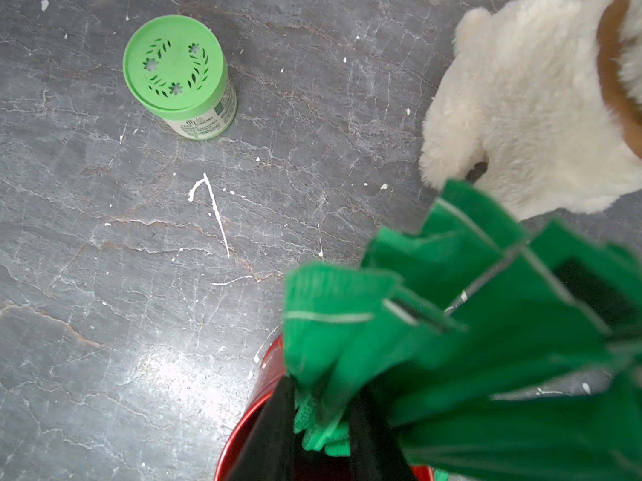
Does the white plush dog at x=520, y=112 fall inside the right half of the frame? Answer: yes
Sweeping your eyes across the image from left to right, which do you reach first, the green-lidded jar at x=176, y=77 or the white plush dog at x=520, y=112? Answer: the green-lidded jar
